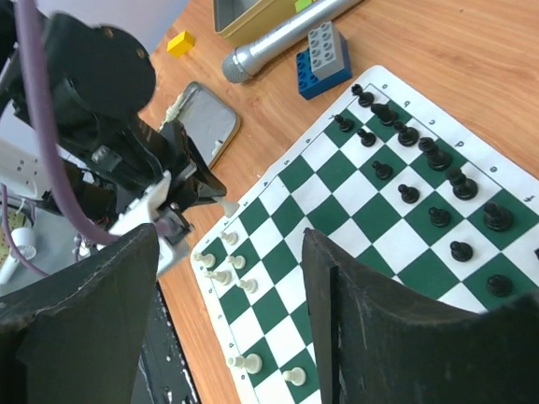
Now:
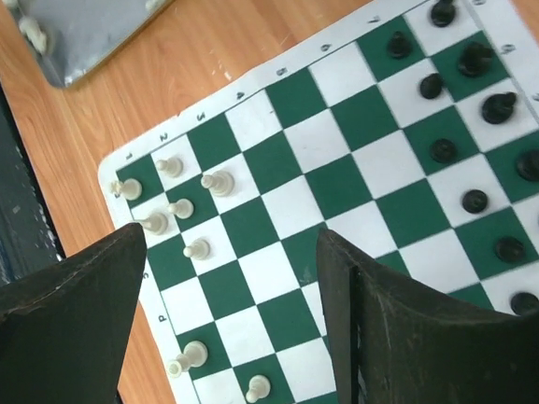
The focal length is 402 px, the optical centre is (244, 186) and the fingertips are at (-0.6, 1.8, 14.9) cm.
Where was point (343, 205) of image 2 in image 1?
[332, 227]
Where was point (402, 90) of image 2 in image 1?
[354, 148]
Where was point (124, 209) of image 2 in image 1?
[205, 274]
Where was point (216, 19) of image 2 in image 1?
[249, 148]
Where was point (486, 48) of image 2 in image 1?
[394, 107]
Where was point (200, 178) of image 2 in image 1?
[247, 240]
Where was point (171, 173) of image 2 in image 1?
[231, 242]
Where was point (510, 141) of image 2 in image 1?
[422, 152]
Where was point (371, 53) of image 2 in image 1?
[332, 134]
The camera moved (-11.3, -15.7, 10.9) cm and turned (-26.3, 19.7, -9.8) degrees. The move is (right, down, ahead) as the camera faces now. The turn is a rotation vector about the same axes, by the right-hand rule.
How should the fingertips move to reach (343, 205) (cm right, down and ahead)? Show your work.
Match in image 1: (332, 227)
Lens distortion: small
Corrected for the turn = (332, 227) rotated by (26.3, -19.7, 9.8) degrees = (199, 39)
Parallax in y = 39 − 205 = -166 px
Pixels from centre = 39 − 186 = -147 px
Depth = (focal length × move down − pixels from centre × move ahead) ÷ parallax = (402 × (-15.7) − (-147) × 10.9) ÷ (-166) = (-6311.4 − (-1602.3)) ÷ (-166) = -4709.1 ÷ (-166) = 28.4 cm
Right of the camera = (x − centre x) × depth ÷ focal length = (343 − 244) × 28.4 ÷ 402 = 7.0 cm
Down from the camera = (y − centre y) × depth ÷ focal length = (205 − 186) × 28.4 ÷ 402 = 1.3 cm
From the fingertips = (right, down, depth) − fingertips = (7.0, 1.3, 28.4) − (-0.6, 1.8, 14.9) = (7.6, -0.5, 13.5) cm
Between the fingers? no
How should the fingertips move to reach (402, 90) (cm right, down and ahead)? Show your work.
Match in image 1: (354, 148)
Lens distortion: small
Corrected for the turn = (354, 148) rotated by (26.3, -19.7, 9.8) degrees = (240, -46)
Parallax in x = 240 − 402 = -162 px
Pixels from centre = 240 − 244 = -4 px
Depth = (focal length × move right − pixels from centre × move ahead) ÷ parallax = (402 × (-11.3) − (-4) × 10.9) ÷ (-162) = (-4542.6 − (-43.6)) ÷ (-162) = -4499 ÷ (-162) = 27.8 cm
Right of the camera = (x − centre x) × depth ÷ focal length = (402 − 244) × 27.8 ÷ 402 = 10.9 cm
Down from the camera = (y − centre y) × depth ÷ focal length = (90 − 186) × 27.8 ÷ 402 = -6.6 cm
From the fingertips = (right, down, depth) − fingertips = (10.9, -6.6, 27.8) − (-0.6, 1.8, 14.9) = (11.5, -8.4, 12.9) cm
Between the fingers? no
